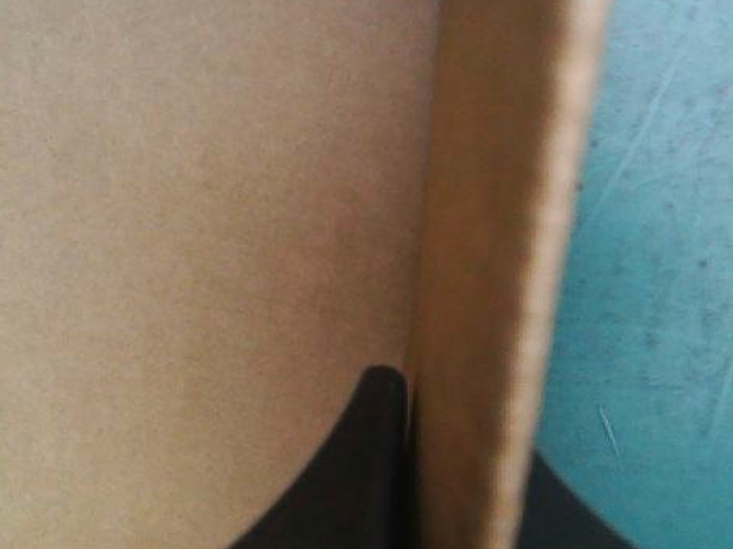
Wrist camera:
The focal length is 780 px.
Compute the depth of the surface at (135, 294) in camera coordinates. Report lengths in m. about 0.190 m
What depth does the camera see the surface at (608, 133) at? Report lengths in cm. about 16.3 cm
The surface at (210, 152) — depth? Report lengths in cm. about 17.8 cm
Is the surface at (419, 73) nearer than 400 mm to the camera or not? yes
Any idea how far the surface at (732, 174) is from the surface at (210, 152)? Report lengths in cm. about 11.4 cm
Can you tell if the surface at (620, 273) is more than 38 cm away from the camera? no
